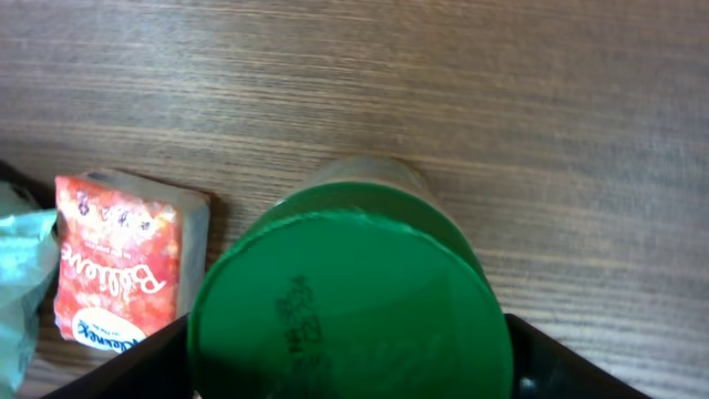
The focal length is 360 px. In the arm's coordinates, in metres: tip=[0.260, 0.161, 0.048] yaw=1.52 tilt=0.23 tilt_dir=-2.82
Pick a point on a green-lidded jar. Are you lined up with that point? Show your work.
Green-lidded jar: pixel (346, 311)
Where the gripper would land: (350, 330)
Error right in the picture ≈ 0.001 m
Error up in the picture ≈ 0.018 m
Picture right, in the arm's axes = (cos(yaw), sin(yaw)) = (cos(1.52), sin(1.52)) = (0.051, 0.999)
Picture up, in the arm's axes = (-sin(yaw), cos(yaw)) = (-0.999, 0.051)
Move = error right × picture right + error up × picture up = 0.001 × (0.051, 0.999) + 0.018 × (-0.999, 0.051) = (-0.018, 0.002) m
Goal = tip + move = (0.260, 0.161) + (-0.018, 0.002) = (0.242, 0.163) m
Length of the move = √((-0.018)² + 0.002²) = 0.018 m
Lined up (within 0.02 m)? 0.018 < 0.02, so yes
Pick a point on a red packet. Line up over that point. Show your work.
Red packet: pixel (134, 221)
Where the gripper would land: (350, 330)
Error right in the picture ≈ -0.082 m
Error up in the picture ≈ 0.018 m
Picture right, in the arm's axes = (cos(yaw), sin(yaw)) = (cos(1.52), sin(1.52)) = (0.051, 0.999)
Picture up, in the arm's axes = (-sin(yaw), cos(yaw)) = (-0.999, 0.051)
Move = error right × picture right + error up × picture up = -0.082 × (0.051, 0.999) + 0.018 × (-0.999, 0.051) = (-0.022, -0.081) m
Goal = tip + move = (0.260, 0.161) + (-0.022, -0.081) = (0.238, 0.080) m
Length of the move = √((-0.022)² + (-0.081)²) = 0.084 m
Lined up before moving (within 0.02 m)? 0.084 ≥ 0.02, so no
